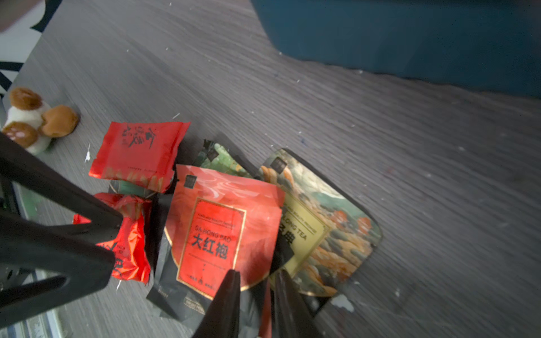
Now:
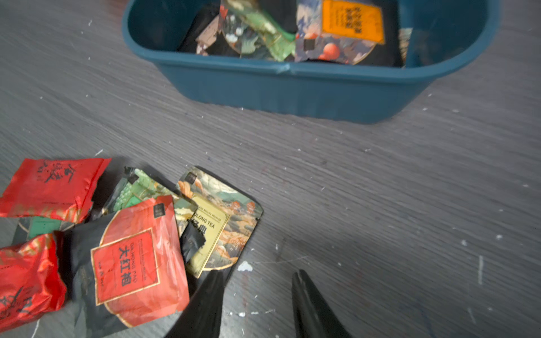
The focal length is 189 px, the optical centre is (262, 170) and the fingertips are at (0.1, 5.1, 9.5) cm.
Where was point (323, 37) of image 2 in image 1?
out of view
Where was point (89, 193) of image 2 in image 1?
[170, 161]
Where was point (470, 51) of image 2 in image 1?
out of view
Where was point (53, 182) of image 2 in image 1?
[136, 146]
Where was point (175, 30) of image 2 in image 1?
out of view
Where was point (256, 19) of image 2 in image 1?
out of view
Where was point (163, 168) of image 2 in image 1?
[242, 145]
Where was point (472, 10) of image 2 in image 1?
out of view
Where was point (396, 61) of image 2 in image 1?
out of view
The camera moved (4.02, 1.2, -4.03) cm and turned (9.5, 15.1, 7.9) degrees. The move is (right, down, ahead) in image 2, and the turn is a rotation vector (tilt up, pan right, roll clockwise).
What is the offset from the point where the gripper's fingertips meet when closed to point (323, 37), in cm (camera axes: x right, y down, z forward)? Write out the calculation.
Match in image 1: out of view, so can't triangulate
Depth by eye ≈ 13.7 cm
Right of the camera ≈ 4.4 cm
Down from the camera ≈ -9.0 cm
From the fingertips = (right, down, depth) - fingertips = (4.4, -9.0, 13.7) - (0.1, 5.1, 9.5) = (4.3, -14.1, 4.2) cm
Between the fingers? no
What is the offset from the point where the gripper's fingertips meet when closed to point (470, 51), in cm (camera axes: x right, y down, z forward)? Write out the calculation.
Match in image 1: out of view, so can't triangulate
Depth by eye ≈ 9.4 cm
Right of the camera ≈ 10.4 cm
Down from the camera ≈ -5.5 cm
From the fingertips = (right, down, depth) - fingertips = (10.4, -5.5, 9.4) - (0.1, 5.1, 9.5) = (10.3, -10.6, -0.1) cm
Between the fingers? no
